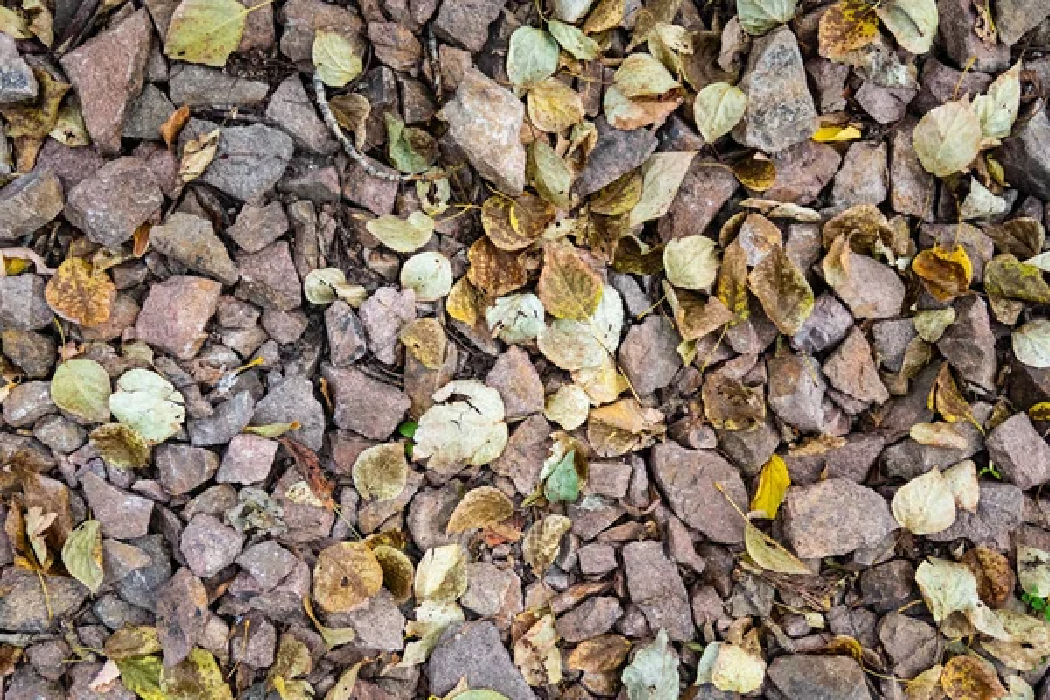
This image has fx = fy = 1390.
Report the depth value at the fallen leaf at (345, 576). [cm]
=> 85.2 centimeters.
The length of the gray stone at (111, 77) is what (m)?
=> 0.080 meters.
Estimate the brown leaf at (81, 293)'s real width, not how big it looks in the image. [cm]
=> 3.9 centimeters.
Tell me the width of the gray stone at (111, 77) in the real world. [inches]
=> 1.9 inches.
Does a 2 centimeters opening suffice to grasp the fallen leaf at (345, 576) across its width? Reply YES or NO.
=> NO.
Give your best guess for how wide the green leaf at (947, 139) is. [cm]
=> 4.1 centimeters.
